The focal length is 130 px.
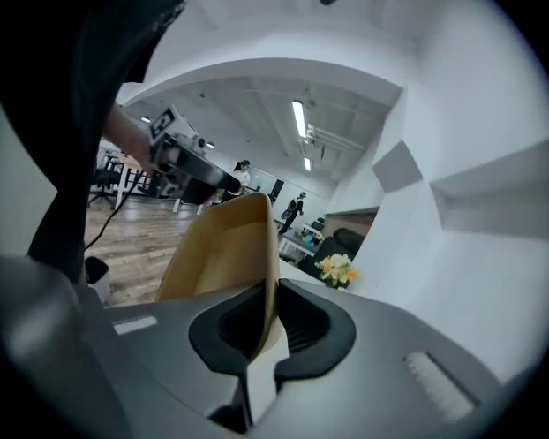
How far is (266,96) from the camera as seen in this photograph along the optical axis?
261.4cm

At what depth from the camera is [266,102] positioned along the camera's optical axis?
9.390 feet

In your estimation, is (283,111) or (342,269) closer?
(342,269)

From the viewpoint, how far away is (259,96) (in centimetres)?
268.7

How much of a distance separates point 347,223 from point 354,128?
76.76 inches

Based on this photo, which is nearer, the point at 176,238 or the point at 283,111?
the point at 176,238

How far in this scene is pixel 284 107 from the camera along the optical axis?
109.87 inches

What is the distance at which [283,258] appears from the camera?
1.340m

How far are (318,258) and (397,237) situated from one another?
0.893 metres

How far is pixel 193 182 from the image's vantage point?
0.213 metres

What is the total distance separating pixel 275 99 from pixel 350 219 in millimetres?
3240

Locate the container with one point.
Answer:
(223,250)

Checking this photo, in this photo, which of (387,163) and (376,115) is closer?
(387,163)

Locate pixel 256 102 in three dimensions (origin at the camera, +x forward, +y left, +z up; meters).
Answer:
(2.925, 0.498, 3.211)

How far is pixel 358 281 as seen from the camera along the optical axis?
62.3cm

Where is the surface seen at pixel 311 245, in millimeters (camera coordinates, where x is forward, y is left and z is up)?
(1700, -479, -348)

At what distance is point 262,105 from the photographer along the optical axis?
302.5 cm

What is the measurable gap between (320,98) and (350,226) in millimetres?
2362
